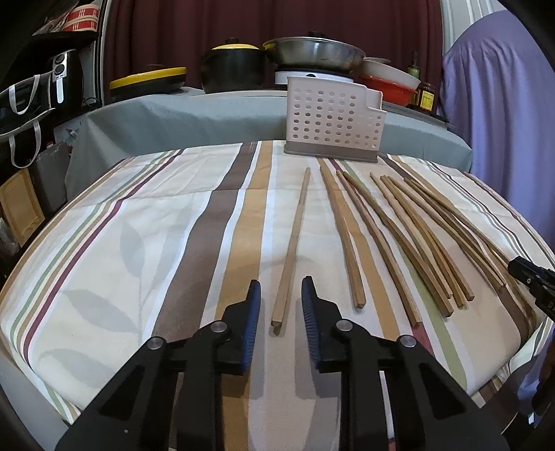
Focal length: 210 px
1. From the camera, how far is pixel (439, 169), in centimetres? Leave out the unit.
41
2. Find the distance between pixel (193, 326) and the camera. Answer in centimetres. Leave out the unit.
11
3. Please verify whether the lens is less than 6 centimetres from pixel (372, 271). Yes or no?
no
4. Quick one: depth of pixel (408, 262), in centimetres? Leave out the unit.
16
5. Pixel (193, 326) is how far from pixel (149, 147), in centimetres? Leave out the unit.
58
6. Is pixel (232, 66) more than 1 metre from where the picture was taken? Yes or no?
no
